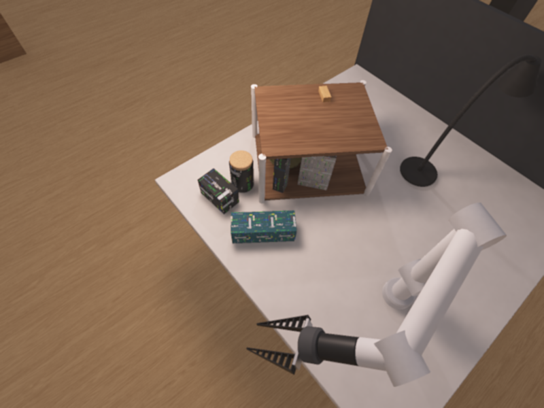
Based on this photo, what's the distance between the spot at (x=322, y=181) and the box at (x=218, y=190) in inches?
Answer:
13.5
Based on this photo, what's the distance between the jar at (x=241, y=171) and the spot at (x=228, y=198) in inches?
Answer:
3.7
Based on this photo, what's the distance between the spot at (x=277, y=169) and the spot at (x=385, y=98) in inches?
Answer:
27.4
